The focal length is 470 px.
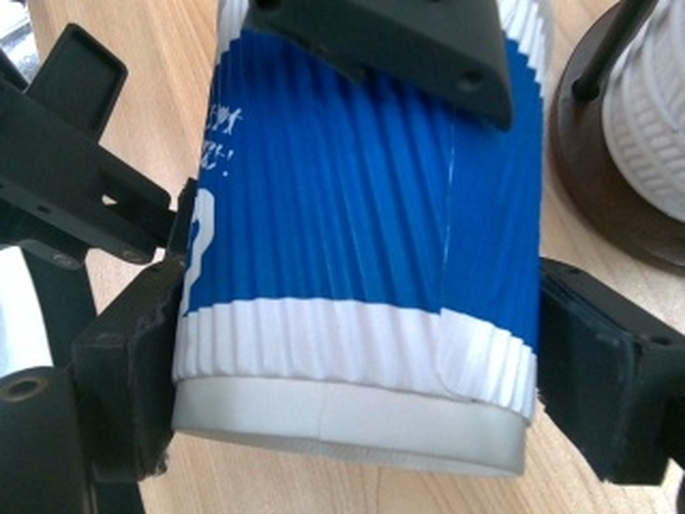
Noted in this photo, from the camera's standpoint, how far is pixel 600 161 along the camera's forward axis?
160 millimetres

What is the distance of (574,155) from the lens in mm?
164

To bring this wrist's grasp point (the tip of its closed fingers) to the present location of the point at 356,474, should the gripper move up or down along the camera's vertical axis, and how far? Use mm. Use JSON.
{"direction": "down", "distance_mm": 73}

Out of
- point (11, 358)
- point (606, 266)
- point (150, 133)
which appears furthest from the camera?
point (11, 358)

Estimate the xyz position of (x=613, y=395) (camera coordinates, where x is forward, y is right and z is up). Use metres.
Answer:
(0.069, 0.039, -0.020)

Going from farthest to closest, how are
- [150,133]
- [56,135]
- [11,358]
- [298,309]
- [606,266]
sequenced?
[11,358], [150,133], [606,266], [56,135], [298,309]

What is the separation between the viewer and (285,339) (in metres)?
0.063

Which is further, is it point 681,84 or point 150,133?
point 150,133

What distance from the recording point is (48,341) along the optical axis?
272 mm

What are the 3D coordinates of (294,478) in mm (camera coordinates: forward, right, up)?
(174, -18, -83)

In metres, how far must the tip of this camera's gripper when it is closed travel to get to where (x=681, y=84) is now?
0.094

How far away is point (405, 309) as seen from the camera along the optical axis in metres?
0.058

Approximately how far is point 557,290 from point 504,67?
0.134 ft

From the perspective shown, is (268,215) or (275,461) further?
(275,461)

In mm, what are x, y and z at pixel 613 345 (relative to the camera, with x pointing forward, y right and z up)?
(69, 39, -13)

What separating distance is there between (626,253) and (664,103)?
0.056 metres

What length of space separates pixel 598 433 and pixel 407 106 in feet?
0.190

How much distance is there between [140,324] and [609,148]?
15.7 centimetres

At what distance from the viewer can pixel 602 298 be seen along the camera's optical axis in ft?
0.259

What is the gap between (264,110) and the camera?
0.234 feet

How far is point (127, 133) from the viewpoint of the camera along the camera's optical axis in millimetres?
215

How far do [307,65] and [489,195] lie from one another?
0.112ft

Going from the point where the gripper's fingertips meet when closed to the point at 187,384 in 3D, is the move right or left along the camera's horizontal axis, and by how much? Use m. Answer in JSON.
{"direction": "left", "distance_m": 0.023}

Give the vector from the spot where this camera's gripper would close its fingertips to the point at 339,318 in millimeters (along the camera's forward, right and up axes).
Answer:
(-55, -3, -1)

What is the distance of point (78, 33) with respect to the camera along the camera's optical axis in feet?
0.377

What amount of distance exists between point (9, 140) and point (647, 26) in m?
0.159

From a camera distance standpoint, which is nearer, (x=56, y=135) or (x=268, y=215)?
(x=268, y=215)
